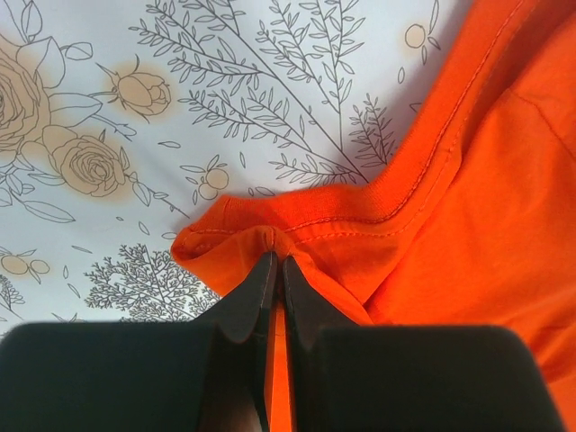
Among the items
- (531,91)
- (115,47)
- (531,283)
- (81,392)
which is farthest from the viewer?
(531,283)

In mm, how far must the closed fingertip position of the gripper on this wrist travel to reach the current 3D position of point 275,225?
20

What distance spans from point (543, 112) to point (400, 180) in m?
0.067

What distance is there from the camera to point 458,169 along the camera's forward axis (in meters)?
0.162

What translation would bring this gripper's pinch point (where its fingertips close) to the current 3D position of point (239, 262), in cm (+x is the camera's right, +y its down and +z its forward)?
(-1.7, 0.1, 1.1)

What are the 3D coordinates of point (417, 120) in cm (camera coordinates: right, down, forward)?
(5.8, -4.2, 15.0)

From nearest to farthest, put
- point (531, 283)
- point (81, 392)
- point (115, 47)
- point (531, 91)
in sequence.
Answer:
point (81, 392)
point (115, 47)
point (531, 91)
point (531, 283)

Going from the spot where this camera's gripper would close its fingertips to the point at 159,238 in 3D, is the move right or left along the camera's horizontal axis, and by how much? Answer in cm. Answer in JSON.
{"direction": "left", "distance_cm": 5.6}

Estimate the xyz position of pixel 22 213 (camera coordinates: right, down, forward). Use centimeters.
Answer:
(-11.3, -0.2, 15.3)

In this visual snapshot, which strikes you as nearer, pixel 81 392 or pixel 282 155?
pixel 81 392

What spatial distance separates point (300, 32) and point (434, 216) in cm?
10.5

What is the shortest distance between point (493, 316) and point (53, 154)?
24.4 cm

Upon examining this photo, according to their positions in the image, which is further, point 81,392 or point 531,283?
point 531,283

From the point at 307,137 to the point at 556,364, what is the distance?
0.234 m

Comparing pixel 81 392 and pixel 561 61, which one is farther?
pixel 561 61

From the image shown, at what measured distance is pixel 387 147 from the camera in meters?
0.156

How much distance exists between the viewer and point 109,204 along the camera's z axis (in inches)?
6.11

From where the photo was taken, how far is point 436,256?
18.3 centimetres

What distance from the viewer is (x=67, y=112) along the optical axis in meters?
0.134

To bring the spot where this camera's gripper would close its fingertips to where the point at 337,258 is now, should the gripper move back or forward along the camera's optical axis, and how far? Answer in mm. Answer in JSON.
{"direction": "forward", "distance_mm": 21}

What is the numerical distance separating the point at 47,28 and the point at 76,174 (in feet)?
0.178

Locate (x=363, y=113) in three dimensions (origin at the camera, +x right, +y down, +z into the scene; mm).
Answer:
(34, -44, 147)

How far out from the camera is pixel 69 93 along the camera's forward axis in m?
0.131

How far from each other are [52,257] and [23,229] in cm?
1.8

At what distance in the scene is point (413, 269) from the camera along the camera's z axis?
0.610ft

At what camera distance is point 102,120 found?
0.137 m

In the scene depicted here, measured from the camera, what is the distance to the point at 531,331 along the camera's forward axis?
222 mm
